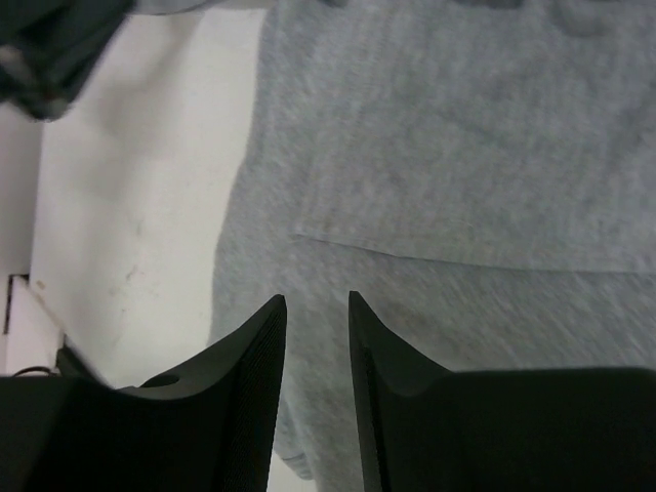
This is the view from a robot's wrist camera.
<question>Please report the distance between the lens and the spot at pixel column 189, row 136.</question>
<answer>0.305 metres</answer>
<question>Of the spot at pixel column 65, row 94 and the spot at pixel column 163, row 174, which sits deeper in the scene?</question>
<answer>the spot at pixel column 163, row 174</answer>
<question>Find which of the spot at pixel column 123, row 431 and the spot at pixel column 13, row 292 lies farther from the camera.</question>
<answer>the spot at pixel column 13, row 292</answer>
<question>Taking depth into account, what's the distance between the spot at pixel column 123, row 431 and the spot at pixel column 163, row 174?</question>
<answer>0.321 metres</answer>
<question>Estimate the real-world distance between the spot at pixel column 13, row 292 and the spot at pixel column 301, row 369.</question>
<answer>0.594 metres</answer>
